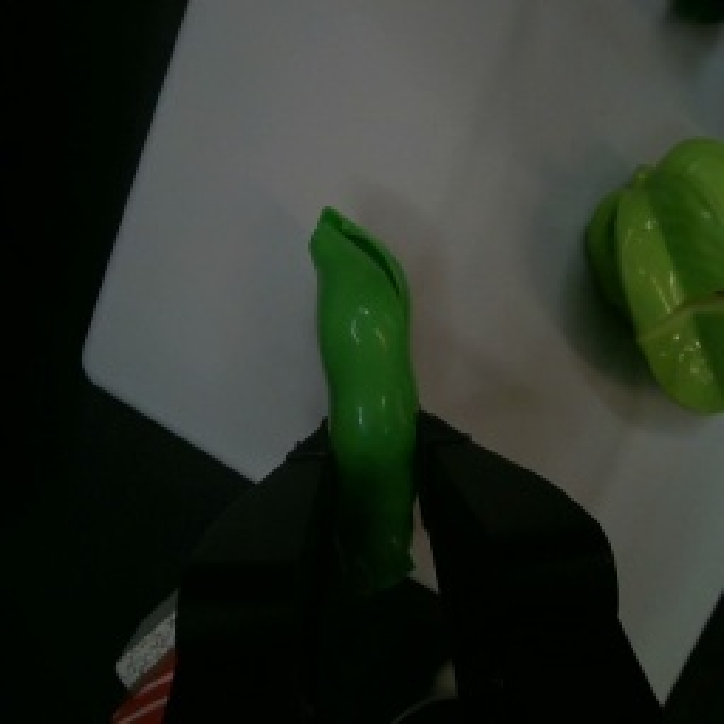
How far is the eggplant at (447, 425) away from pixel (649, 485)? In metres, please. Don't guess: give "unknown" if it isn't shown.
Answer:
unknown
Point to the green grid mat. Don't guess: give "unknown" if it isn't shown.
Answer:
unknown
